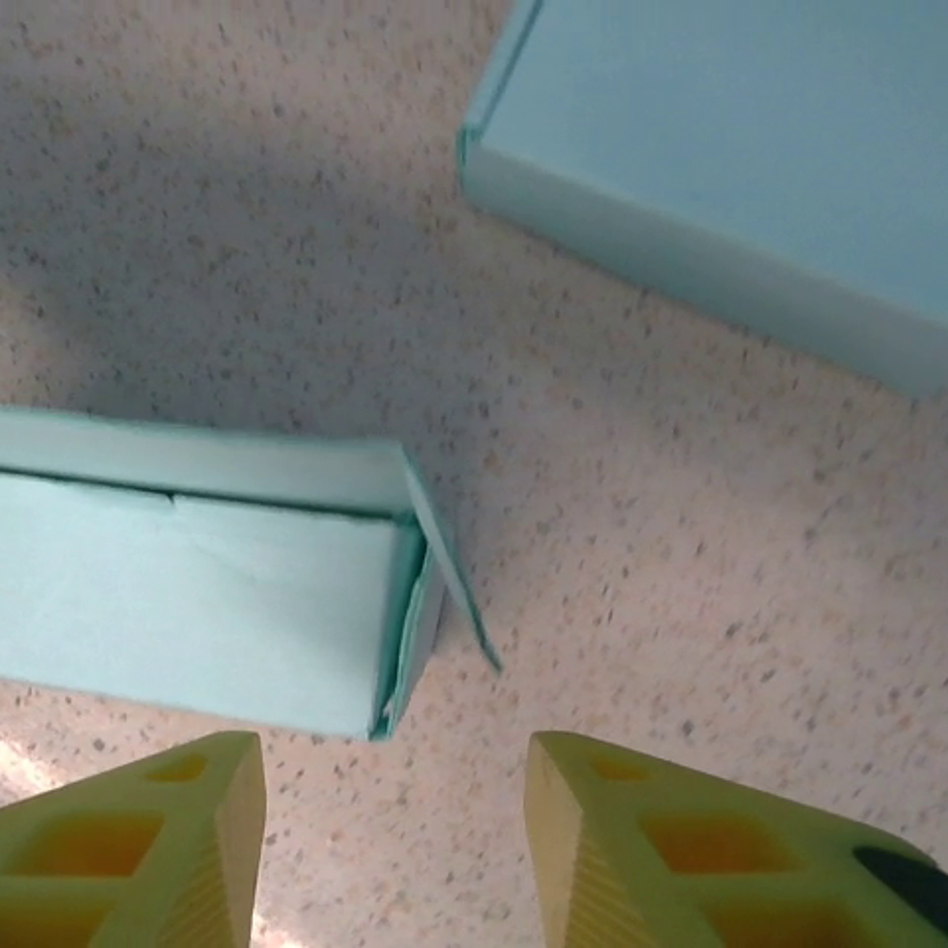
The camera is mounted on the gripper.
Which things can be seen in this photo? Two pale blue-green boxes on a speckled surface, and two yellow gripper fingers.
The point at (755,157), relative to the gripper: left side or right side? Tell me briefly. Right, as far as I can tell.
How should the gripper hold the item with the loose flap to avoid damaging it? Gently, without crushing its sides.
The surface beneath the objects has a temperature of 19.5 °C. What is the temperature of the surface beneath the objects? The surface is at 19.5 °C.
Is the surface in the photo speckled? Yes, the surface is covered in small speckles.
